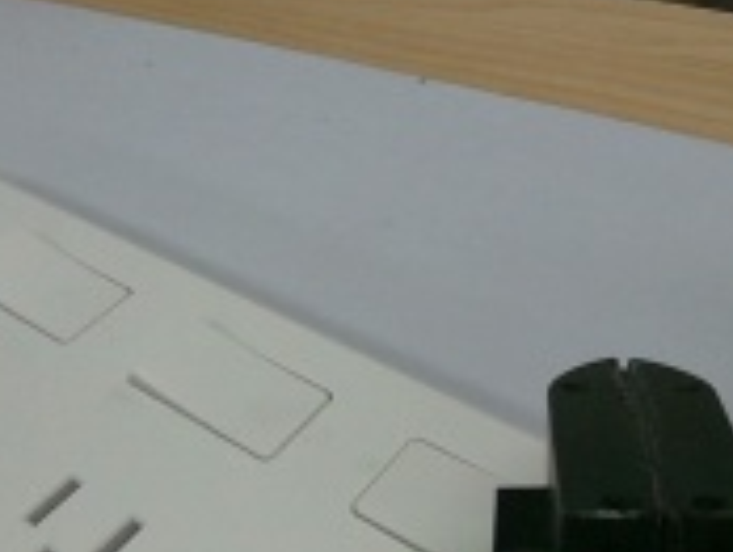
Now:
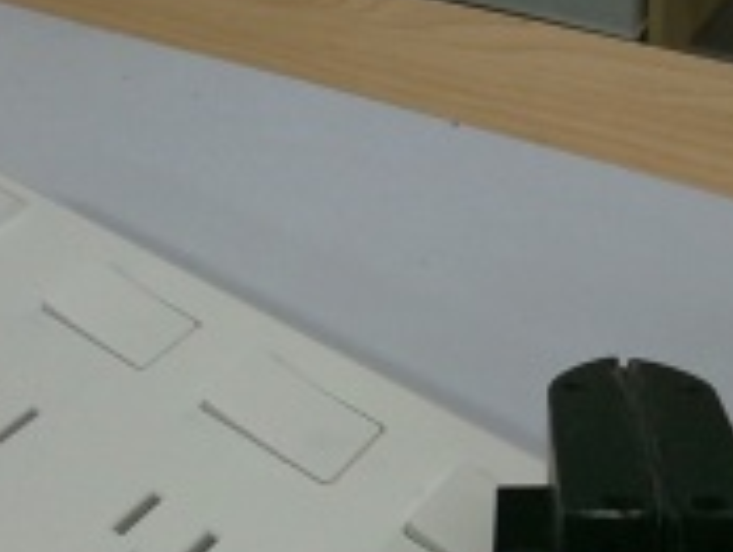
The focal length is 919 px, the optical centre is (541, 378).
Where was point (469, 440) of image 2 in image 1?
[430, 407]
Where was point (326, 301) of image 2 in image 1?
[284, 269]
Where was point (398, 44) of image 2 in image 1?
[367, 6]
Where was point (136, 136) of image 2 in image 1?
[85, 108]
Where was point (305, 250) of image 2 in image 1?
[261, 217]
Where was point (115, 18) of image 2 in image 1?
out of view
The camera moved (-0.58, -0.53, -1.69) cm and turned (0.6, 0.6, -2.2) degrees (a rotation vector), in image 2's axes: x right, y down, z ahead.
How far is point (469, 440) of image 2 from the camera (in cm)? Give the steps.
Same point in image 1: (430, 407)
Lens distortion: small
Corrected for the turn = (430, 407) rotated by (-0.6, -0.6, 2.2) degrees = (419, 412)
Disparity in x = 419 − 469 = -50 px
Pixels from centre = 419 − 541 = -122 px
Depth = (focal length × move right − pixels from centre × move ahead) ÷ disparity = (919 × (-0.58) − (-122) × (-1.69)) ÷ (-50) = (-533.02 − 206.18) ÷ (-50) = -739.2 ÷ (-50) = 14.8 cm
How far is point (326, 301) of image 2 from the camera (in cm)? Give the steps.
Same point in image 1: (284, 269)
Lens distortion: small
Corrected for the turn = (284, 269) rotated by (-0.6, -0.6, 2.2) degrees = (278, 268)
Disparity in x = 278 − 326 = -48 px
Pixels from centre = 278 − 541 = -263 px
Depth = (focal length × move right − pixels from centre × move ahead) ÷ disparity = (919 × (-0.58) − (-263) × (-1.69)) ÷ (-48) = (-533.02 − 444.47) ÷ (-48) = -977.49 ÷ (-48) = 20.4 cm
